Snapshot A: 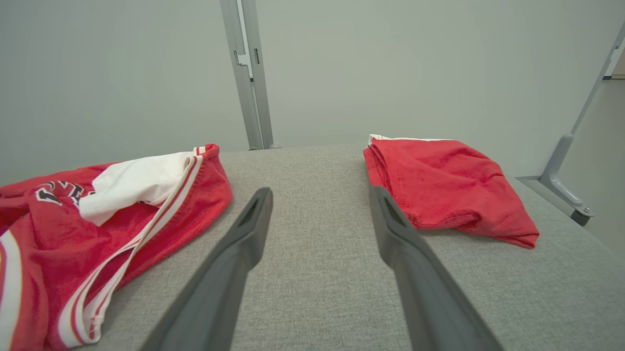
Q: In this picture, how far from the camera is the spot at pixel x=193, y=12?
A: That's 555mm.
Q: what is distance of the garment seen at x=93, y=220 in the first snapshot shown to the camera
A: I'd say 214mm.
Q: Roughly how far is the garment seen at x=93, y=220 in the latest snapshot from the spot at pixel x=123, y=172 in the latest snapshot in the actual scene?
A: Approximately 65mm.
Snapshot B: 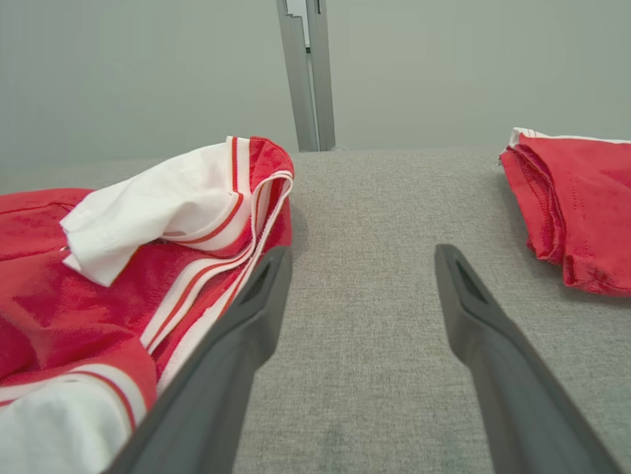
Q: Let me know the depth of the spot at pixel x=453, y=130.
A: It's about 652mm away.
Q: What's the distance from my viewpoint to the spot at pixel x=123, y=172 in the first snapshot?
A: 260mm.
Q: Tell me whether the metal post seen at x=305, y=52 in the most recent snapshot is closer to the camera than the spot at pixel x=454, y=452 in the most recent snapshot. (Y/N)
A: N
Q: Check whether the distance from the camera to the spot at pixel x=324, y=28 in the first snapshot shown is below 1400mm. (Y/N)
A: Y
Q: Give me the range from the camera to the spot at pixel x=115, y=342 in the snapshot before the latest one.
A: The depth is 167mm.
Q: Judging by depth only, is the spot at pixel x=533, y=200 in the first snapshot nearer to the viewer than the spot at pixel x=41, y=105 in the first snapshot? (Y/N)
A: Y
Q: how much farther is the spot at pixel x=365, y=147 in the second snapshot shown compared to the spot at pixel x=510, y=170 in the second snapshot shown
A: It's 433mm deeper.
